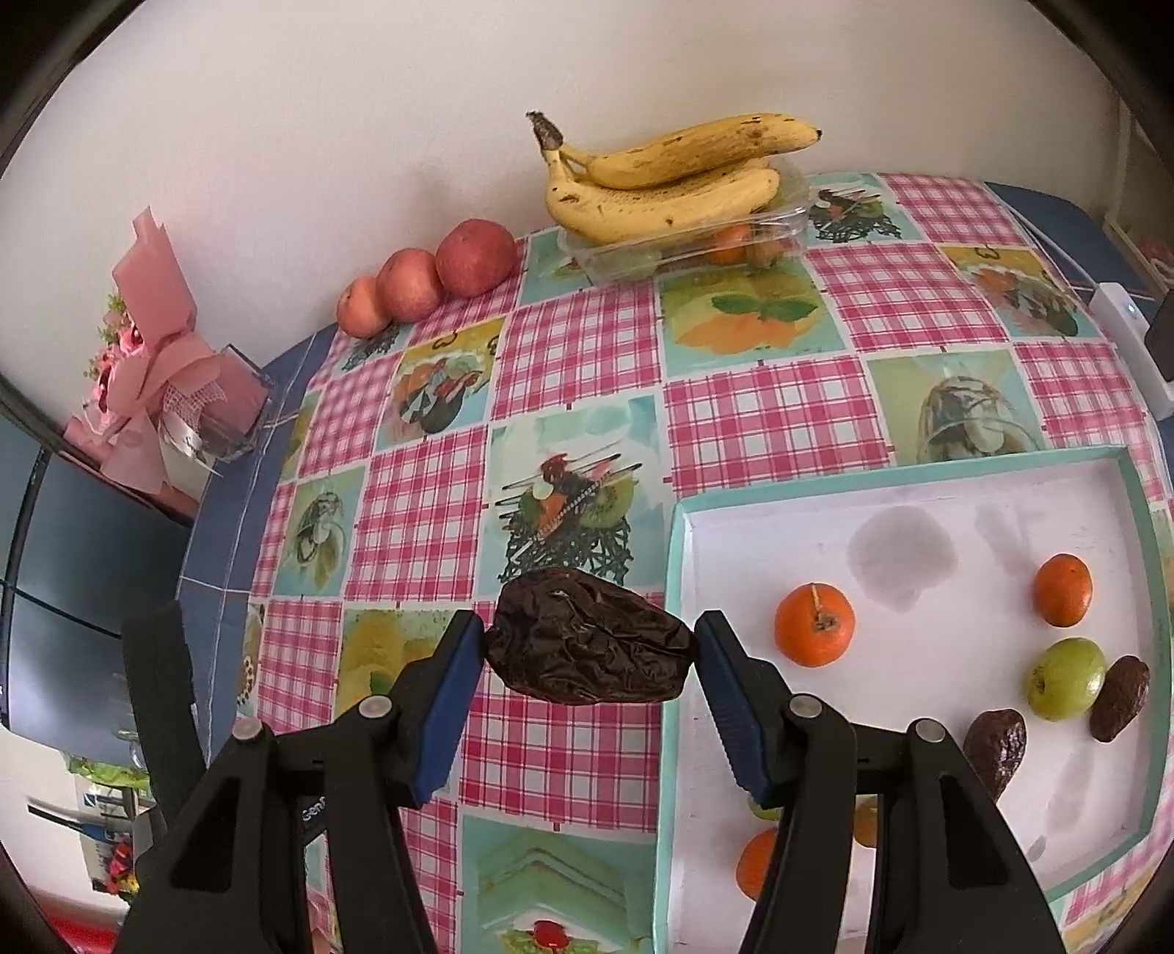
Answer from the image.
- Could the gripper sweep through the whole right half of the photo and hit the part of the white tray at (947, 657)?
- yes
- If the image were flipped top to bottom before planning, on which side, left or right, would the white tray at (947, 657) appear?
- right
